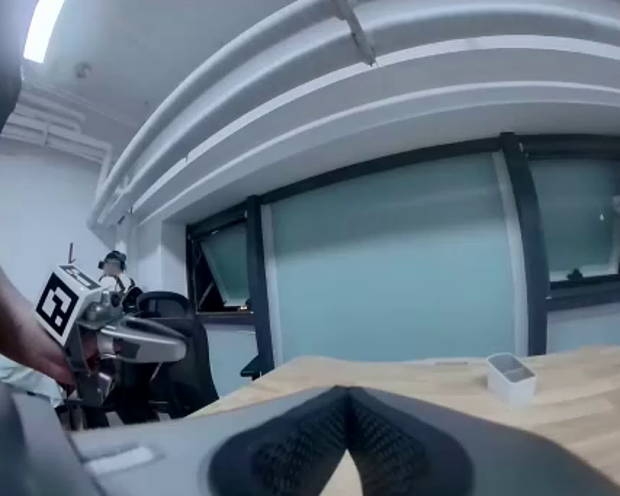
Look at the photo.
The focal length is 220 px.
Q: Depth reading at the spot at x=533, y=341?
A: 68.5 cm
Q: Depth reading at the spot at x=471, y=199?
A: 103.0 cm
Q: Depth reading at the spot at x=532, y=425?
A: 21.8 cm
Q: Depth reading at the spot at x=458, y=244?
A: 104.1 cm
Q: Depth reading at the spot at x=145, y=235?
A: 211.9 cm
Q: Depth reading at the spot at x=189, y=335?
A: 69.2 cm
